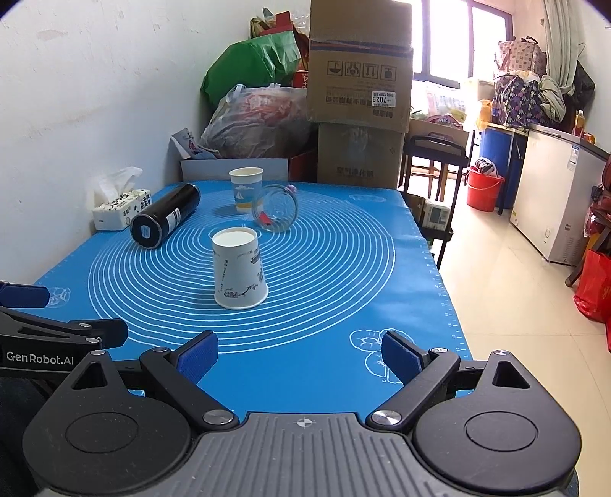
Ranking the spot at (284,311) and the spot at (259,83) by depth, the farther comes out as the spot at (259,83).
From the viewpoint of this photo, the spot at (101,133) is 48.5 cm away.
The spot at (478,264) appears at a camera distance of 134.3 cm.
